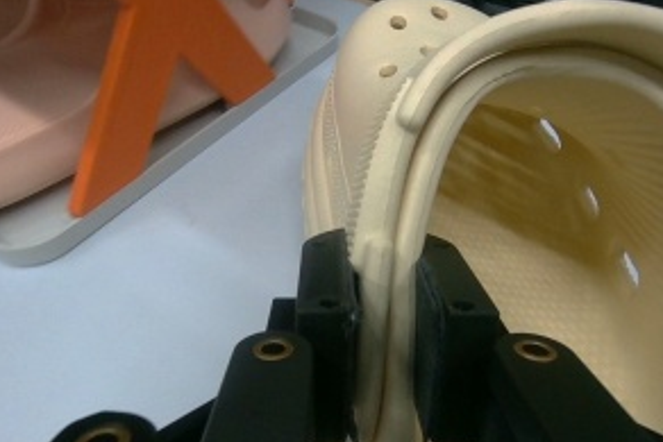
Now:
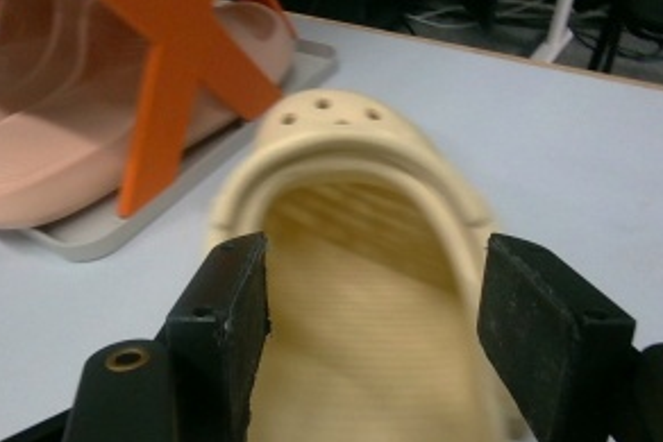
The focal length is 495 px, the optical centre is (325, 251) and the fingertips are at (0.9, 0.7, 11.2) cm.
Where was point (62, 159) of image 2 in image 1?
[1, 138]
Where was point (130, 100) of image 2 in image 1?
[92, 66]
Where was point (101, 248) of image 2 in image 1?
[46, 251]
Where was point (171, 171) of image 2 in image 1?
[139, 159]
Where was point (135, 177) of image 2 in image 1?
[93, 166]
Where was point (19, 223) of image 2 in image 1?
out of view
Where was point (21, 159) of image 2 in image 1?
out of view
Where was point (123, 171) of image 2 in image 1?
[78, 156]
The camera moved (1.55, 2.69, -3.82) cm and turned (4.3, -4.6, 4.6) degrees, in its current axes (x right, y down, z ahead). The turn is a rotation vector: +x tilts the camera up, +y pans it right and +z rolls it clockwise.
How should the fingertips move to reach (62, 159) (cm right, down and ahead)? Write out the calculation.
Same point in image 1: (1, 138)
Lens distortion: small
Without the rotation = (1, 138) rotated by (-4.3, 4.6, -4.6) degrees = (52, 204)
Disparity in y = 204 - 159 = 45 px
Pixels from centre = 204 - 251 = -47 px
Depth = (focal length * move down - pixels from centre * move ahead) / disparity = (495 * 2.69 - (-47) * (-3.82)) / 45 = (1331.55 - 179.54) / 45 = 1152.01 / 45 = 25.6 cm
Right of the camera = (x - centre x) * depth / focal length = (62 - 325) * 25.6 / 495 = -13.6 cm
Down from the camera = (y - centre y) * depth / focal length = (159 - 251) * 25.6 / 495 = -4.8 cm
From the fingertips = (right, down, depth) - fingertips = (-13.6, -4.8, 25.6) - (0.9, 0.7, 11.2) = (-14.5, -5.5, 14.4) cm
If I closed now, would that point be between the fingertips? no
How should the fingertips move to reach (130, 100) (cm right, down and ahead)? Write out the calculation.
Same point in image 1: (92, 66)
Lens distortion: small
Without the rotation = (92, 66) rotated by (-4.3, 4.6, -4.6) degrees = (132, 129)
Disparity in y = 129 - 100 = 29 px
Pixels from centre = 129 - 251 = -122 px
Depth = (focal length * move down - pixels from centre * move ahead) / disparity = (495 * 2.69 - (-122) * (-3.82)) / 29 = (1331.55 - 466.04) / 29 = 865.51 / 29 = 29.8 cm
Right of the camera = (x - centre x) * depth / focal length = (130 - 325) * 29.8 / 495 = -11.7 cm
Down from the camera = (y - centre y) * depth / focal length = (100 - 251) * 29.8 / 495 = -9.1 cm
From the fingertips = (right, down, depth) - fingertips = (-11.7, -9.1, 29.8) - (0.9, 0.7, 11.2) = (-12.6, -9.8, 18.6) cm
If I closed now, would that point be between the fingertips? no
